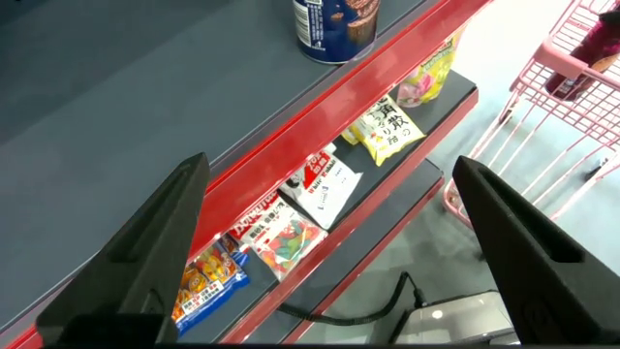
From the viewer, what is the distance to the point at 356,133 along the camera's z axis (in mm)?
688

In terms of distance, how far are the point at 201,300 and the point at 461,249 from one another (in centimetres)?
89.9

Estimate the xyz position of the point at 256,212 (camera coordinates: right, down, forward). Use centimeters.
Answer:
(-10.1, 6.0, 59.7)

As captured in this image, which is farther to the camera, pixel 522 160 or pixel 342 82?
pixel 522 160

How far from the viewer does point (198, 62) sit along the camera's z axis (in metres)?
0.268

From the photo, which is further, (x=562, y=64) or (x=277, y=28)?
(x=562, y=64)

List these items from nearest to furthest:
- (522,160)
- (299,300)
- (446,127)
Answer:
(446,127)
(299,300)
(522,160)

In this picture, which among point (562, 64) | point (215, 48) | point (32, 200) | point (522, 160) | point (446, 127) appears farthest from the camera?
point (522, 160)

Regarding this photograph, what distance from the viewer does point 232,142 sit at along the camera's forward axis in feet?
0.750

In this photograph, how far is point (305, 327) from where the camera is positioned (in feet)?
3.077

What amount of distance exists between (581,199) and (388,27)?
1.292 m

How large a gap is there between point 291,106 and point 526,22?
176.8cm

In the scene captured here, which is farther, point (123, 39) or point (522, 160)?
point (522, 160)

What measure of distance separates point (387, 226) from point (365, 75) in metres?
0.819

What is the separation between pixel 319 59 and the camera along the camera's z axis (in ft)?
0.824

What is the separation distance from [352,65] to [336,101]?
0.100 feet

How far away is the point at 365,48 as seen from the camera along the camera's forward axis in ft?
0.803

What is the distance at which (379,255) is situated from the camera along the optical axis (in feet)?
3.579

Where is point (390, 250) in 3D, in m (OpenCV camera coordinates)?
(0.283, 0.241, 1.095)

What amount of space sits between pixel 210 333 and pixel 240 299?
0.074 meters

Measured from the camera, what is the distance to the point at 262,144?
0.758 ft

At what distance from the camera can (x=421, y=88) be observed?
2.244 ft

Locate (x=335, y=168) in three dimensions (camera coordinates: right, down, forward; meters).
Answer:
(0.053, -0.026, 0.642)
